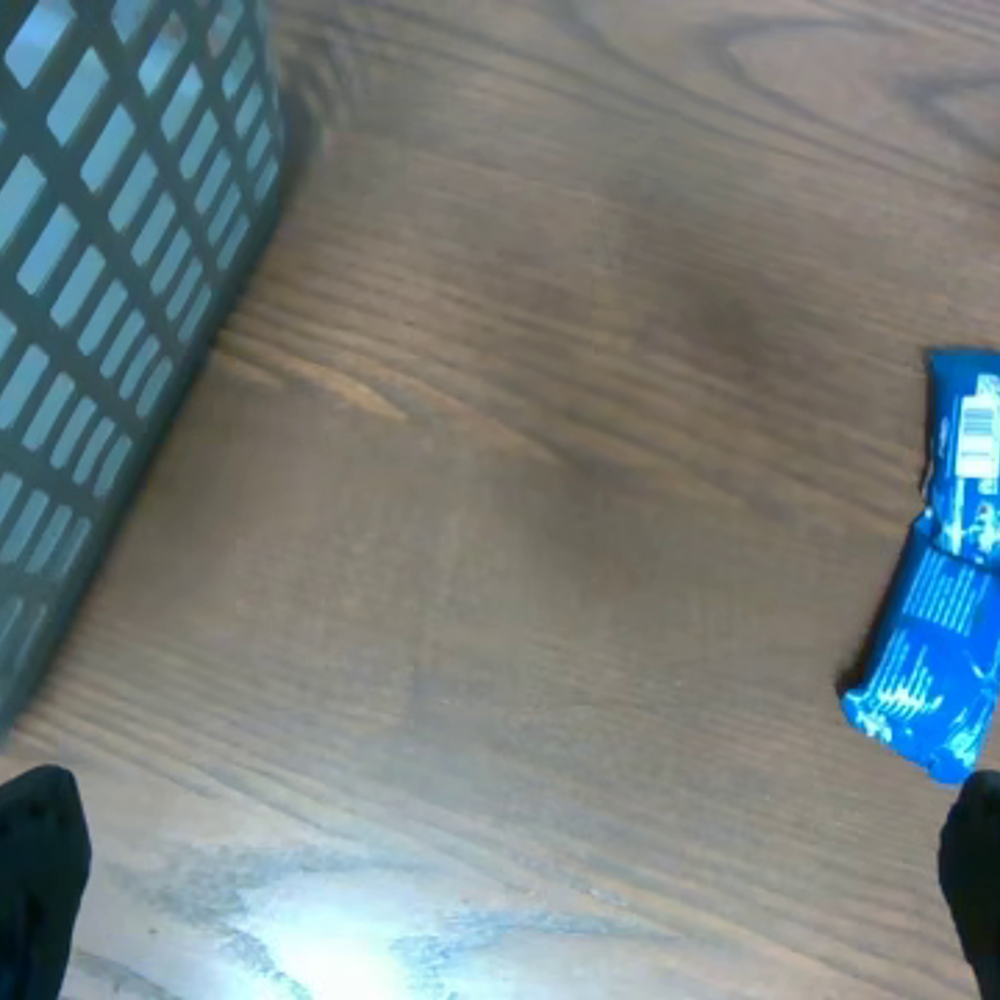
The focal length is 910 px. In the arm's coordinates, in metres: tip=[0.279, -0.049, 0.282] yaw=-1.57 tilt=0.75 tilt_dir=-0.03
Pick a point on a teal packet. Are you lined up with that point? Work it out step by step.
Teal packet: pixel (926, 698)
Going straight down, the gripper lands at: (481, 784)
Error right in the image ≈ 0.181 m
Error up in the image ≈ 0.036 m
Image right, in the arm's axes = (cos(yaw), sin(yaw)) = (cos(-1.57), sin(-1.57)) = (0.001, -1.000)
Image up, in the arm's axes = (-sin(yaw), cos(yaw)) = (1.000, 0.001)
Move = error right × image right + error up × image up = 0.181 × (0.001, -1.000) + 0.036 × (1.000, 0.001) = (0.036, -0.181) m
New position = tip + move = (0.279, -0.049) + (0.036, -0.181) = (0.315, -0.230) m
Distance to move = √(0.036² + (-0.181)²) = 0.185 m
Lined up (within 0.02 m)? 0.185 ≥ 0.02, so no
